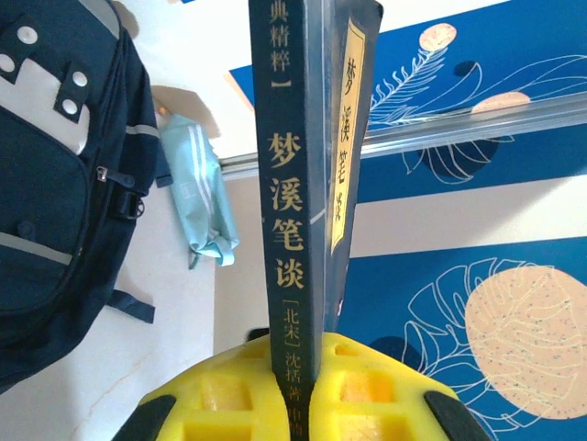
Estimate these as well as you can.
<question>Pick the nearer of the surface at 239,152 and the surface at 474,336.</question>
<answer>The surface at 474,336 is closest.</answer>
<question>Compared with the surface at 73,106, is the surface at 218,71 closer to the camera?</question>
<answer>no</answer>
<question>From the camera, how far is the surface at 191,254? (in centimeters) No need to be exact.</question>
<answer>Depth: 62 cm.</answer>
